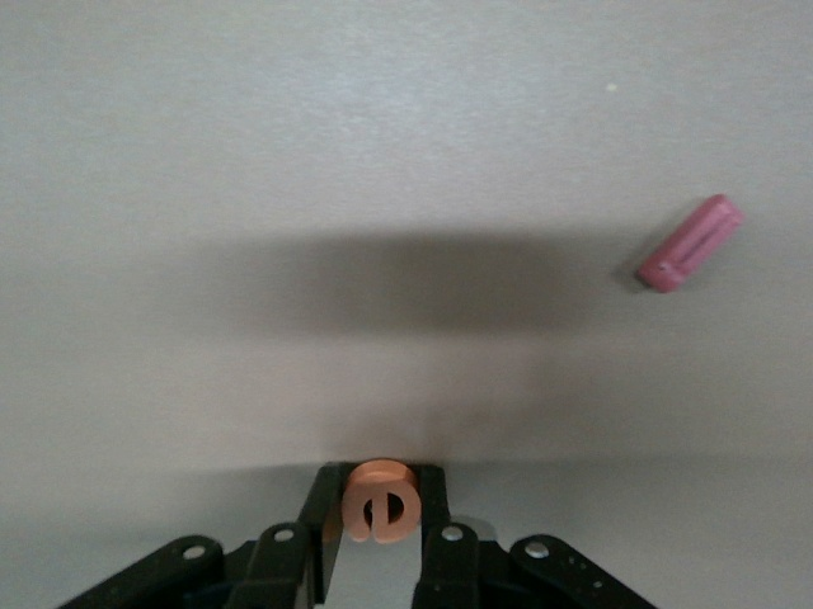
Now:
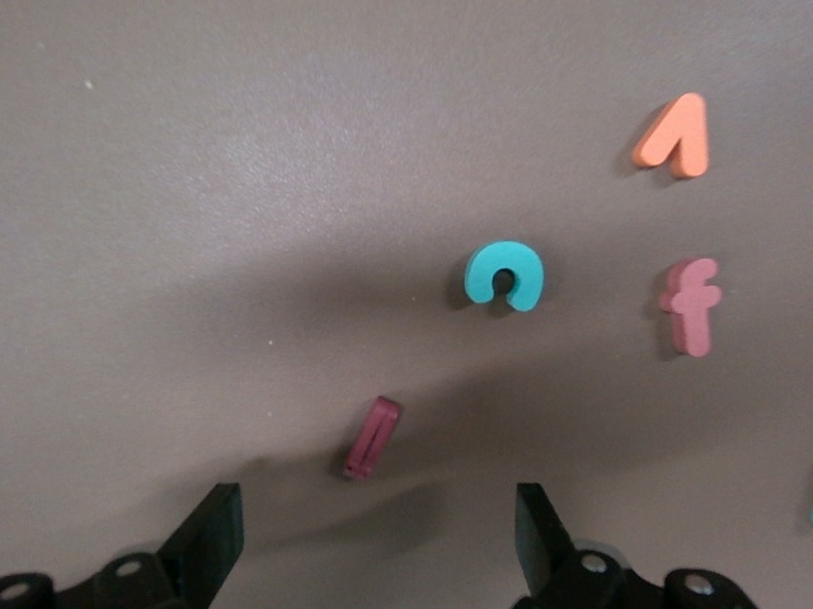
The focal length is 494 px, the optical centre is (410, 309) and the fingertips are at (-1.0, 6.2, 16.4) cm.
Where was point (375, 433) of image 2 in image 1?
[709, 234]
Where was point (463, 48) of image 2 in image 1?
out of view
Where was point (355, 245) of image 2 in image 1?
out of view
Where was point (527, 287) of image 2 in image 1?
out of view
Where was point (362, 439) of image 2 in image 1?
[687, 239]
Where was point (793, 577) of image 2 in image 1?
out of view
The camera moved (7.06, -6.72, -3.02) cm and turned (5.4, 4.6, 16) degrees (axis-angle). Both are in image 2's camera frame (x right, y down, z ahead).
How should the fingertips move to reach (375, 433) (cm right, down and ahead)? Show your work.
Same point in image 1: (709, 234)
Lens distortion: small
With the camera's turn undone = (709, 234) rotated by (-5.4, -4.6, -16) degrees = (630, 213)
Parallax in x = 630 - 375 = 255 px
Pixels from centre = 630 - 410 = 220 px
Depth = (focal length * move right - pixels from centre * move ahead) / parallax = (494 * 7.06 - 220 * (-3.02)) / 255 = (3487.64 - (-664.4)) / 255 = 4152.04 / 255 = 16.3 cm
Right of the camera = (x - centre x) * depth / focal length = (375 - 410) * 16.3 / 494 = -1.2 cm
Down from the camera = (y - centre y) * depth / focal length = (433 - 309) * 16.3 / 494 = 4.1 cm
From the fingertips = (right, down, depth) - fingertips = (-1.2, 4.1, 16.3) - (-1.0, 6.2, 16.4) = (-0.2, -2.1, -0.1) cm
Between the fingers? no
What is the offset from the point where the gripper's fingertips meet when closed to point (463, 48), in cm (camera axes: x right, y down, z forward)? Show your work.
Same point in image 1: out of view, so can't triangulate
Depth ~ 15.2 cm
Right of the camera = (x - centre x) * depth / focal length = (463 - 410) * 15.2 / 494 = 1.6 cm
Down from the camera = (y - centre y) * depth / focal length = (48 - 309) * 15.2 / 494 = -8.0 cm
From the fingertips = (right, down, depth) - fingertips = (1.6, -8.0, 15.2) - (-1.0, 6.2, 16.4) = (2.6, -14.2, -1.2) cm
Between the fingers? no
